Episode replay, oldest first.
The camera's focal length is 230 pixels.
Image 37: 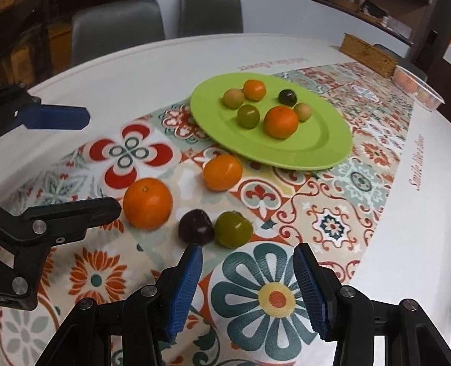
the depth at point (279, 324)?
0.135 metres

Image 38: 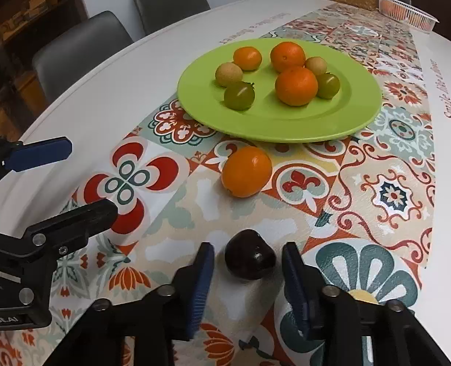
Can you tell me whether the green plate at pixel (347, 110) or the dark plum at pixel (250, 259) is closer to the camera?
the dark plum

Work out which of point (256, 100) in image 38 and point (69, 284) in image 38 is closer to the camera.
point (69, 284) in image 38

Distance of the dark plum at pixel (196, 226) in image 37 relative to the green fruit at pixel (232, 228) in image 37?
0.026 metres

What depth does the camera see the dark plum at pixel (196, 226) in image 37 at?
0.156 metres

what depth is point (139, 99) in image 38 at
0.262 metres

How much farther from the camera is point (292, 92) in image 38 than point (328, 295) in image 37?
0.110 metres

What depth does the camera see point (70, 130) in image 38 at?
0.260 metres

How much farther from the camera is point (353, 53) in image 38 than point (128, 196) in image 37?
0.120 metres

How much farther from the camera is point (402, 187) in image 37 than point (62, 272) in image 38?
0.109 metres

